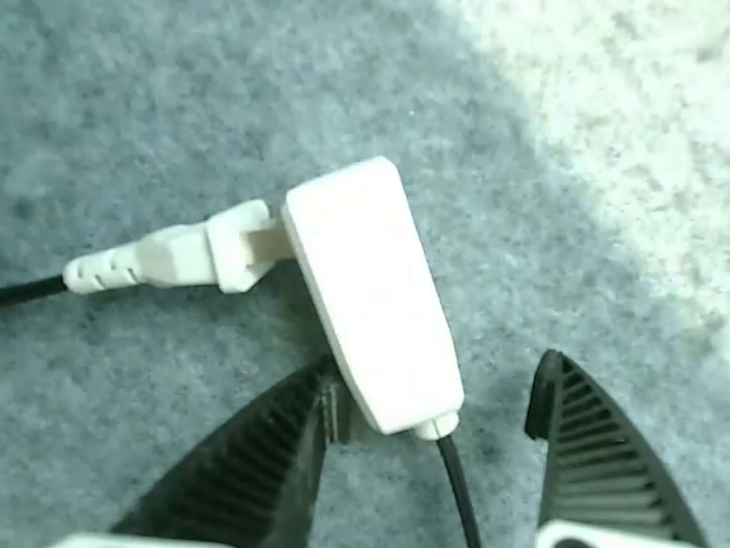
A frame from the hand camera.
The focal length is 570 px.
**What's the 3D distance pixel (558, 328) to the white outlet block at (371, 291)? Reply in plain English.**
Pixel (558, 328) and the white outlet block at (371, 291) sit about 5 cm from each other.

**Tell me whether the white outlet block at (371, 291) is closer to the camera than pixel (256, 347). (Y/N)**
Y.

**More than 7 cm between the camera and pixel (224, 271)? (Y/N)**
Y.

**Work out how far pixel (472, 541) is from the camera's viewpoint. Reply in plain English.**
The camera sees pixel (472, 541) at a depth of 13 cm.

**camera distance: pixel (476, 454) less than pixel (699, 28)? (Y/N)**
N.

